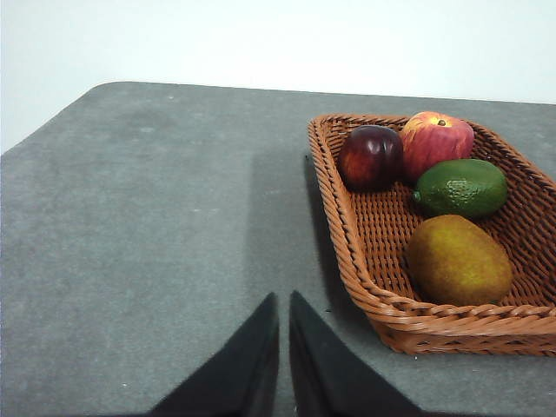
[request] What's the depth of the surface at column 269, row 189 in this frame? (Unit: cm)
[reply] 40.7 centimeters.
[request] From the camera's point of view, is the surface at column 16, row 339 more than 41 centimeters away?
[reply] No.
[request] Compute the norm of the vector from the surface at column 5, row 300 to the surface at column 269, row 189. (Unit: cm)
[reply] 23.7 centimeters.
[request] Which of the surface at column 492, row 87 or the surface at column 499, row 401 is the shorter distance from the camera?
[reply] The surface at column 499, row 401.
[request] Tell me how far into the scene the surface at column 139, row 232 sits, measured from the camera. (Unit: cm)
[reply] 33.3 centimeters.
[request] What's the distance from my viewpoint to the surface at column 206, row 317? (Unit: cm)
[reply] 26.1 centimeters.
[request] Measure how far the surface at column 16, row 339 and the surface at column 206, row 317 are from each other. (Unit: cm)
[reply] 11.2 centimeters.
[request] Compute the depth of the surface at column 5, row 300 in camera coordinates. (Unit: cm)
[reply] 26.2 centimeters.
